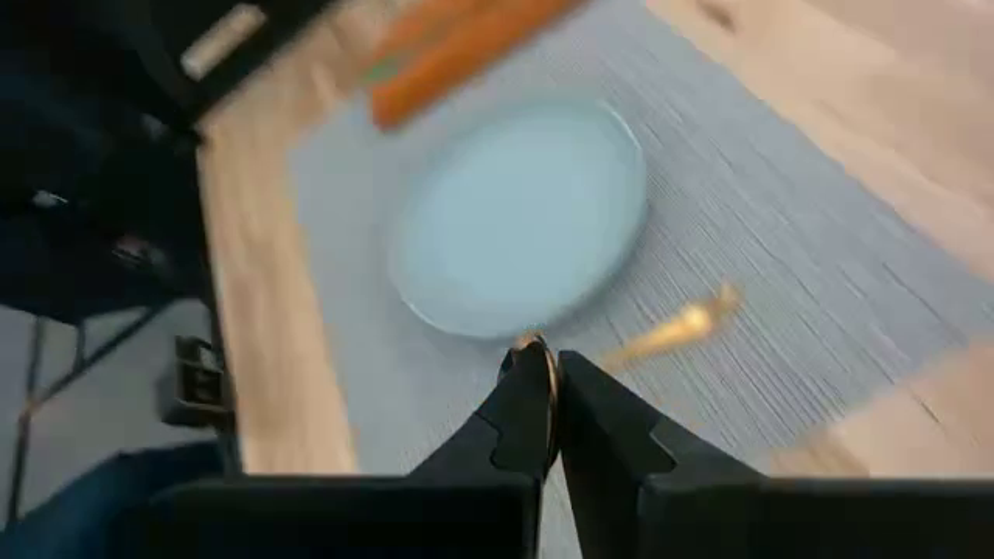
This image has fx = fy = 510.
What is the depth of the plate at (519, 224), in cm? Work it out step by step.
Physical size ≈ 19.4 cm
Edge pixels: (399, 291), (640, 149)
Apparent size = √((640 − 399)² + (291 − 149)²) = 280 px
Depth = focal length × physical size / apparent size = 510 × 19.4 / 280 = 35.3 cm
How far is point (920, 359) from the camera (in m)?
0.24
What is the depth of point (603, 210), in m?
0.34
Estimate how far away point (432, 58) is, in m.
0.48
